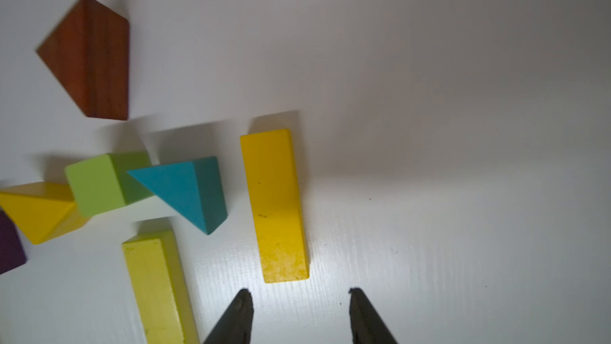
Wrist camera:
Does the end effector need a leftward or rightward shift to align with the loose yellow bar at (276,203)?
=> left
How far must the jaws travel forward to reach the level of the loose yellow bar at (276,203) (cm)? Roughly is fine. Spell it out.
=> six centimetres
